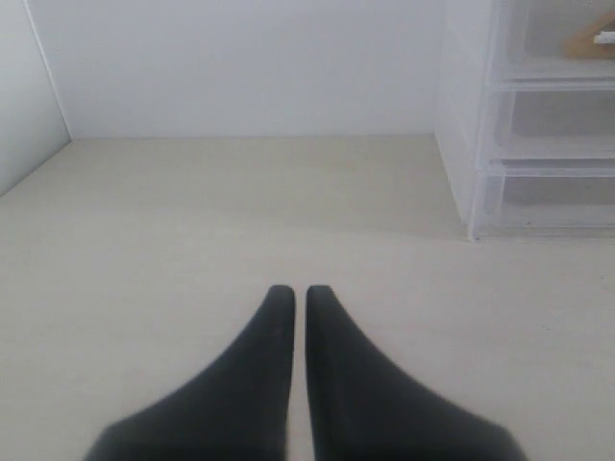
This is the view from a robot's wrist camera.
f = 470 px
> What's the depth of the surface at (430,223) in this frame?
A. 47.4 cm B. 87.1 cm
A
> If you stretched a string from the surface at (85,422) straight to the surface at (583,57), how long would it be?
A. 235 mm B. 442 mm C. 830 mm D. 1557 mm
B
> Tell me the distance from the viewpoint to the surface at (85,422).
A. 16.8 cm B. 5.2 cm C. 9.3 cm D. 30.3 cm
D
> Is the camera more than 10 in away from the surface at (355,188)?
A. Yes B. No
A
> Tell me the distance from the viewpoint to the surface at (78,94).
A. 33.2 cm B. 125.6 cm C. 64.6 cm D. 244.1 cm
C
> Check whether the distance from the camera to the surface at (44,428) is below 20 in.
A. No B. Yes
B
